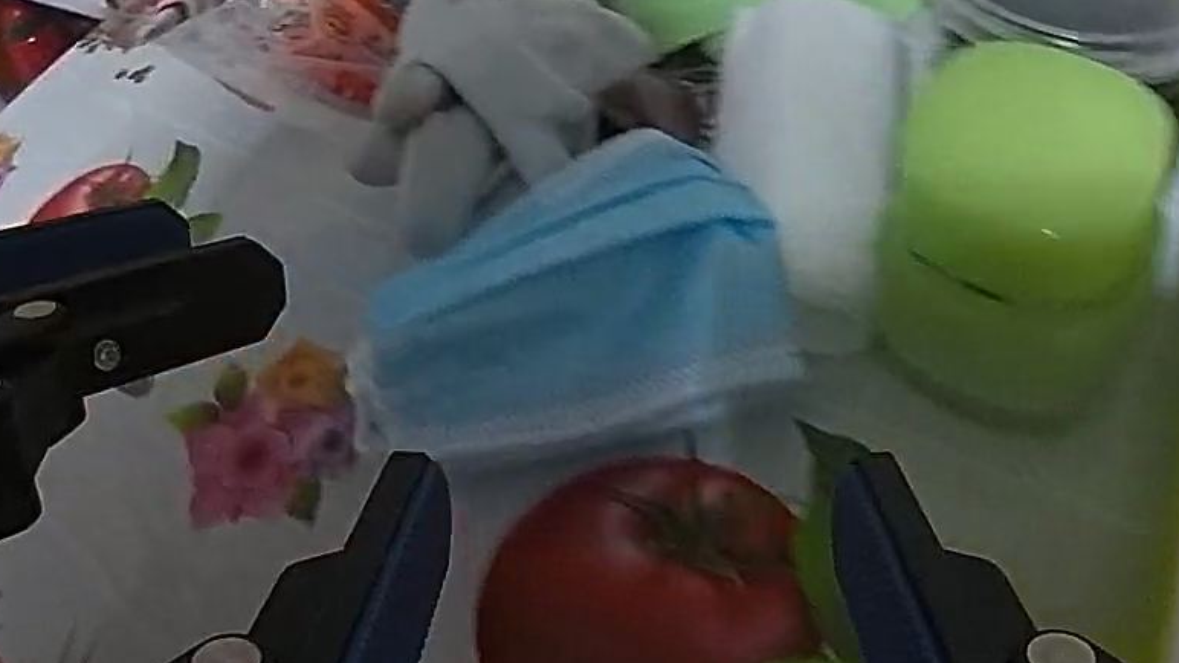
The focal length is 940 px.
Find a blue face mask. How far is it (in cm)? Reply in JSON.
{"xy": [617, 300], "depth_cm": 18.3}
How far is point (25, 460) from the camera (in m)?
0.095
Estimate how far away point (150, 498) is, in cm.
20.7
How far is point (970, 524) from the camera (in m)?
0.167
